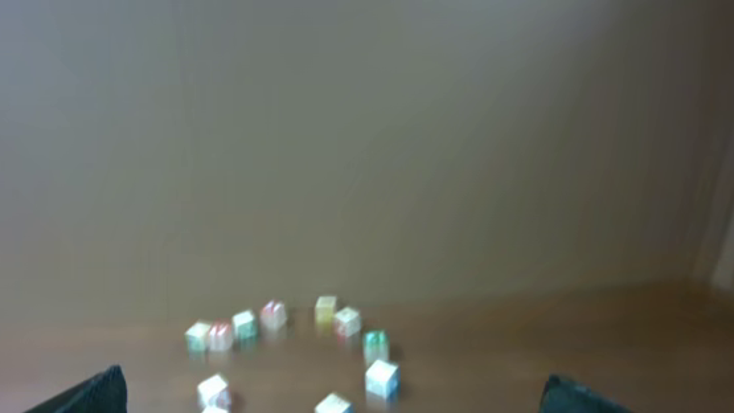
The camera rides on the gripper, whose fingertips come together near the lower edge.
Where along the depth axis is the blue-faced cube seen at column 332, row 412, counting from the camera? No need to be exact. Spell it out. Four hundred seventy-six millimetres.
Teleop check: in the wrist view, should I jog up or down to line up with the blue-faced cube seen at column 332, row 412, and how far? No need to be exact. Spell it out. Down three hundred three millimetres.
